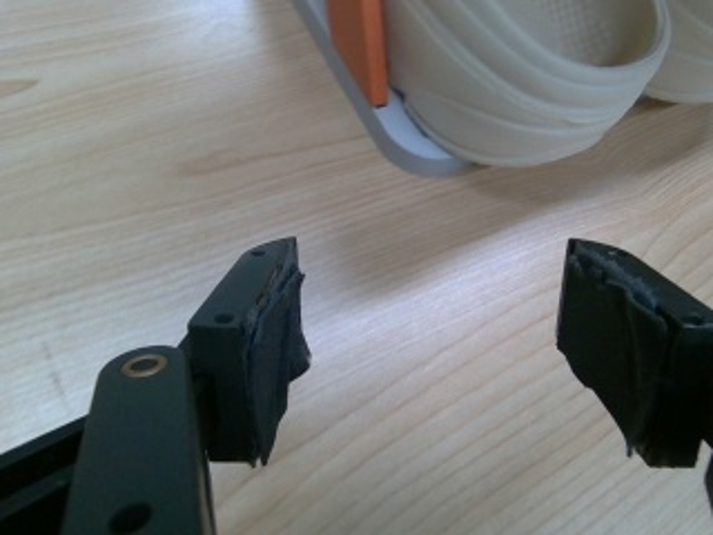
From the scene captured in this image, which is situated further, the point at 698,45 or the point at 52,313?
the point at 698,45

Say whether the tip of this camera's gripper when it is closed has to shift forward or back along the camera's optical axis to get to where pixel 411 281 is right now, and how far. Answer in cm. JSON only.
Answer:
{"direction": "forward", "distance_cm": 6.5}

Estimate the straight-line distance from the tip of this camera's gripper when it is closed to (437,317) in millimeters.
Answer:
65

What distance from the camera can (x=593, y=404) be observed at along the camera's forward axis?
169 mm

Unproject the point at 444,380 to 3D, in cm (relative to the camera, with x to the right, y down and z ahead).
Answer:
(3.0, 3.8, 16.4)

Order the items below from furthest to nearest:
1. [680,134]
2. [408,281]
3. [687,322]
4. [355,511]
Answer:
[680,134] > [408,281] > [355,511] > [687,322]

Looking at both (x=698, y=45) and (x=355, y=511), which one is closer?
(x=355, y=511)

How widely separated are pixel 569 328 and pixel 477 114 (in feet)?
0.30

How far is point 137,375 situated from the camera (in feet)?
0.23

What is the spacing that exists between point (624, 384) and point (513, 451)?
90 millimetres

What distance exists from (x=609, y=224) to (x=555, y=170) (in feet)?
0.11

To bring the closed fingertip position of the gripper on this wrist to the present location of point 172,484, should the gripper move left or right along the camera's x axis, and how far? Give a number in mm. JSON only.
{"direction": "left", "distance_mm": 35}

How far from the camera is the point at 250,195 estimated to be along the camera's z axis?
0.586 ft

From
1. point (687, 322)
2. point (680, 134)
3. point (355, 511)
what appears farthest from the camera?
point (680, 134)

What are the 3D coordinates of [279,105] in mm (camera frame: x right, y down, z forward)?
(-30, -65, 196)

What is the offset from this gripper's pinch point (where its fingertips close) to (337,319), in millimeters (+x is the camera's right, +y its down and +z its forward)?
(-22, 16, 55)

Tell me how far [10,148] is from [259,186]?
8.4 centimetres

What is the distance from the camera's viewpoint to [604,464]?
16.1cm

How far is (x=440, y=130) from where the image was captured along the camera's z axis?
17.9 cm

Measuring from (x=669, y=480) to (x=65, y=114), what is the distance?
0.25 metres

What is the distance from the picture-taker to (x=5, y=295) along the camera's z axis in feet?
0.50

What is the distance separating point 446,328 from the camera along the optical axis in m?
0.17

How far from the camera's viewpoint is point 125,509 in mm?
48

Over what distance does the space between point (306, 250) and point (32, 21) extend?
0.14 meters

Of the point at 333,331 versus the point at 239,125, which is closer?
the point at 333,331

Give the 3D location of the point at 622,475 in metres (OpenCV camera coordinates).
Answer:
(0.092, 0.072, 0.161)

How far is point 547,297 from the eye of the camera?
0.598 ft
